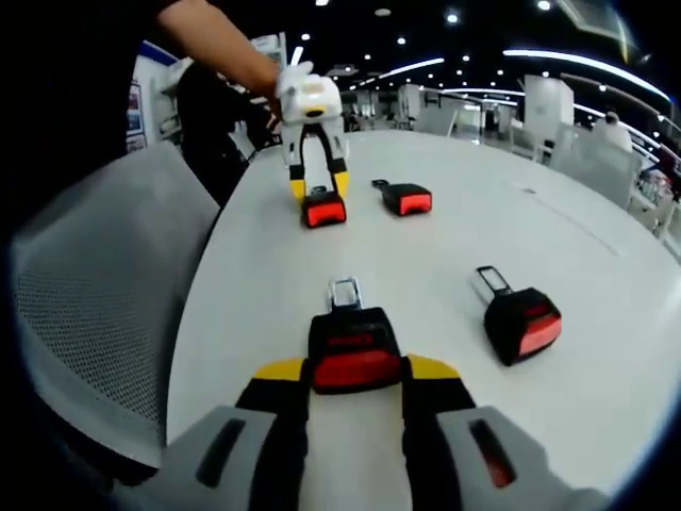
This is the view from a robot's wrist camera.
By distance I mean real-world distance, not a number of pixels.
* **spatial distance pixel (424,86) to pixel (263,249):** 691.1 cm
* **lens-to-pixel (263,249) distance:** 24.4 cm
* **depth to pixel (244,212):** 35.2 cm
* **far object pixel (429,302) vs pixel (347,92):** pixel (347,92)
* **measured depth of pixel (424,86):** 463.0 cm
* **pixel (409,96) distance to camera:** 458.3 cm
